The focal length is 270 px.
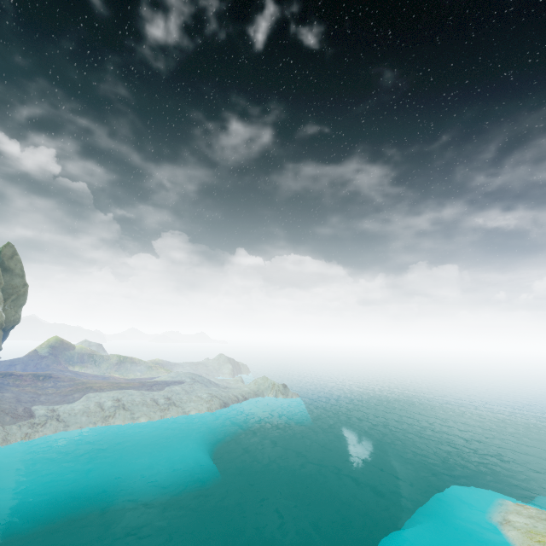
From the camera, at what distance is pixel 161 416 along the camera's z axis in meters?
41.1

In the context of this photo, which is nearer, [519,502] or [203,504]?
[519,502]

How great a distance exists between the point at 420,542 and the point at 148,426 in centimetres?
3399

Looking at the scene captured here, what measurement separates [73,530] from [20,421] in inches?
615

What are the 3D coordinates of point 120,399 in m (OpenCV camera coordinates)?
(-23.15, 19.26, 41.50)

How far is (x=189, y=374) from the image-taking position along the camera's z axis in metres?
58.2

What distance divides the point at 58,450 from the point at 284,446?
3580cm

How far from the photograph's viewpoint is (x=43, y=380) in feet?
151

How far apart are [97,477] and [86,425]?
1060cm

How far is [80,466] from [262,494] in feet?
79.4

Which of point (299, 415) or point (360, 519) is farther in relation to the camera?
point (299, 415)

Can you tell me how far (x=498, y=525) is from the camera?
19.5m

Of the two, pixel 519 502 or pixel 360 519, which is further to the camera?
pixel 360 519

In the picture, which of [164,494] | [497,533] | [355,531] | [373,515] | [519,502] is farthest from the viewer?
[373,515]

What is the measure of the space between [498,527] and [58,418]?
46.7 m

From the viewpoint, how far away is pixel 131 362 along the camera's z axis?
68.1 m

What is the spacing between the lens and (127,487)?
28.0 meters

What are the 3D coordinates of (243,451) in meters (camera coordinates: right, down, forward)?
(-5.05, 30.67, 46.84)

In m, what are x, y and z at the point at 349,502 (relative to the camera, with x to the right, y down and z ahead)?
(10.63, 32.00, 38.00)

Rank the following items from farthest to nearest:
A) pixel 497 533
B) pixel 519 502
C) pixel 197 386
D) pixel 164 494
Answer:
pixel 197 386, pixel 164 494, pixel 519 502, pixel 497 533

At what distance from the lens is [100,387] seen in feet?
144

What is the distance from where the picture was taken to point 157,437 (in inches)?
1443

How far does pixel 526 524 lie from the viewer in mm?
19375
